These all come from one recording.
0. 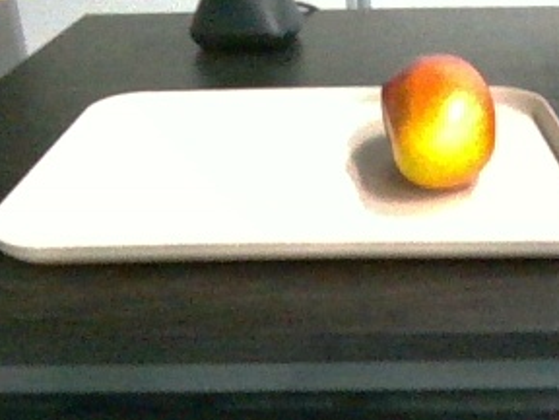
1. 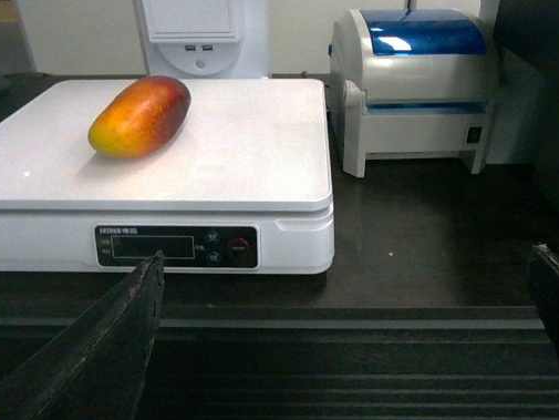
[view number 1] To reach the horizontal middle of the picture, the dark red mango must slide right.
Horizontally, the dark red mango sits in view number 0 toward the right.
